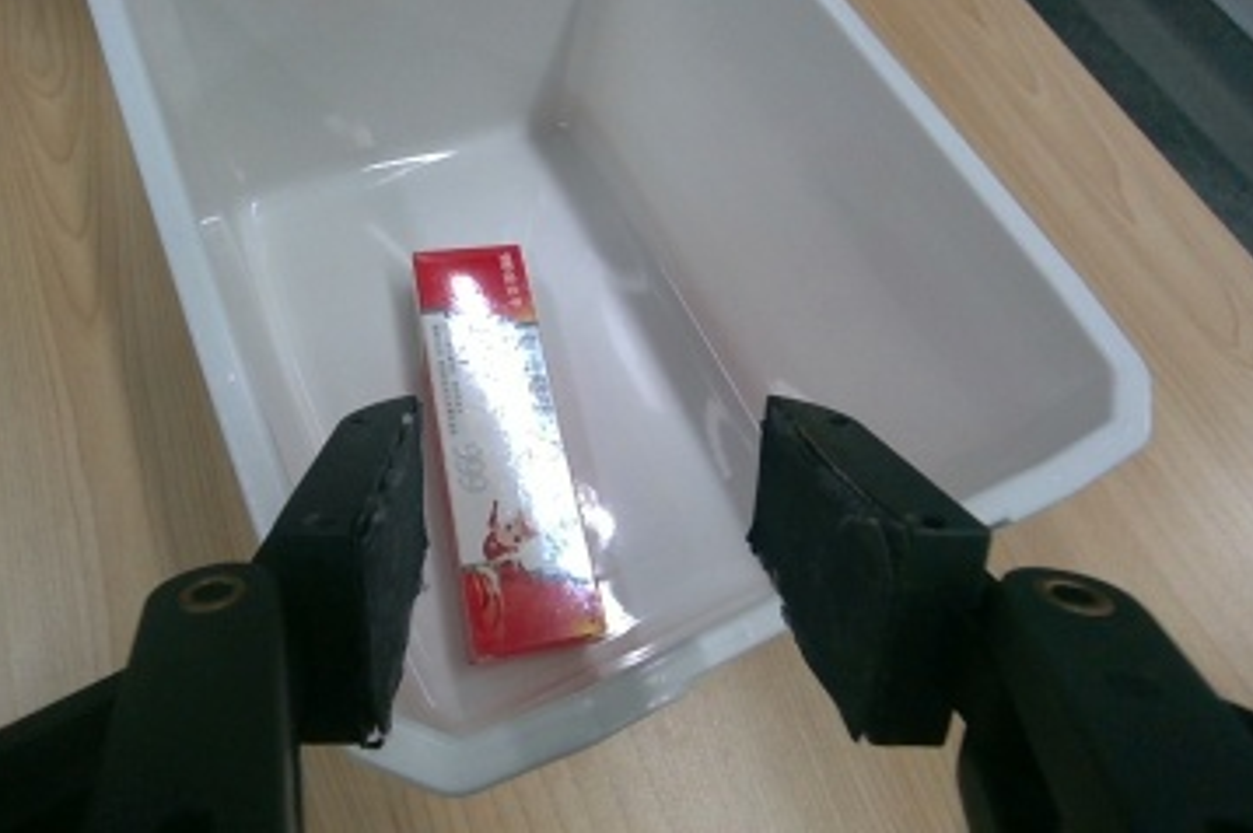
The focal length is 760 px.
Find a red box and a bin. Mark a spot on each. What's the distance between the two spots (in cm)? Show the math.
Red box: pixel (509, 449), depth ≈ 24.9 cm
Bin: pixel (764, 204), depth ≈ 25.3 cm
Difference across the image ≈ 11.8 cm
Depth difference = 25.3 - 24.9 = 0.4 cm
Straight-line distance = √(difference across the image² + depth difference²) = √(11.8² + 0.4²) = 11.8 cm
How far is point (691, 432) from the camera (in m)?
0.284
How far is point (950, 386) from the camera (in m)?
0.201
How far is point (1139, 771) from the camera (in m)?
0.049
